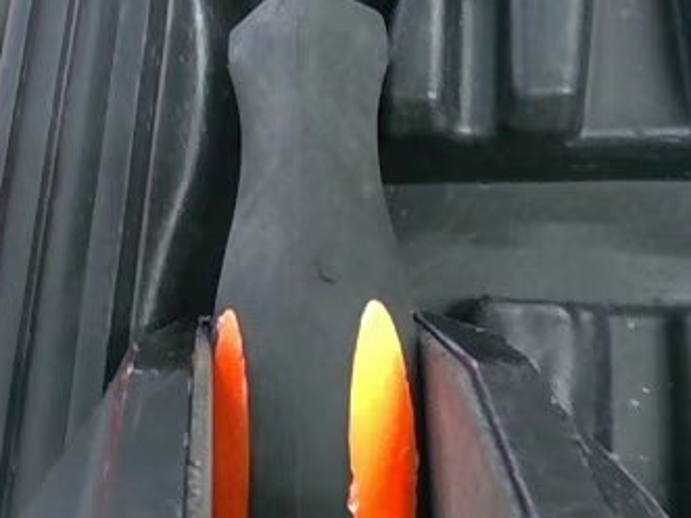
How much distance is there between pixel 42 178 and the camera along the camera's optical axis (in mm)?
101

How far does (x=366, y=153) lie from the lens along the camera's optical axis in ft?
0.39

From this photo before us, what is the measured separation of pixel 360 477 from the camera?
0.09 meters

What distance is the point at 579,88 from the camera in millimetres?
109

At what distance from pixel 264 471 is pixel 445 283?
3.3 centimetres

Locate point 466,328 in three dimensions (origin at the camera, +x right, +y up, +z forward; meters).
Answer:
(0.015, -0.009, 0.105)

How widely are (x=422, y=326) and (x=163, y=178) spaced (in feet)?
0.12

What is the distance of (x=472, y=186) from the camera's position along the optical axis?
4.49 inches

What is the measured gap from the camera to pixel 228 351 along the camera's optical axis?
102mm

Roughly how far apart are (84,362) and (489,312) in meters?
0.05

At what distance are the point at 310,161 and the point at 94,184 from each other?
1.19 inches

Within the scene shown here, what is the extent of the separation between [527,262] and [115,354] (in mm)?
53

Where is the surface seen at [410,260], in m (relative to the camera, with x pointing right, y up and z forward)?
(0.008, 0.000, 0.107)

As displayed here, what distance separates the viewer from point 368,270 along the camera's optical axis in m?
0.11

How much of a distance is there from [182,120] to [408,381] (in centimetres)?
4.4

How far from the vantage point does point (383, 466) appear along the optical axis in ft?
0.31

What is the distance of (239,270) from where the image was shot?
0.11 meters

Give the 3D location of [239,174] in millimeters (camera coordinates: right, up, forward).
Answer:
(-15, 12, 113)
